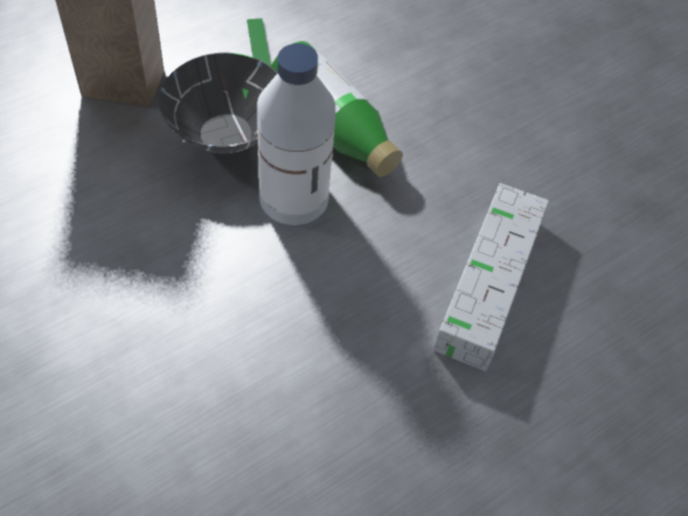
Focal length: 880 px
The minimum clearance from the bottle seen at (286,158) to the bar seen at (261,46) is 11.8 cm.
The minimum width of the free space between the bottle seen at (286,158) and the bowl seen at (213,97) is 0.6 cm.
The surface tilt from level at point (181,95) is 56°.
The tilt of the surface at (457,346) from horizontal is 90°.
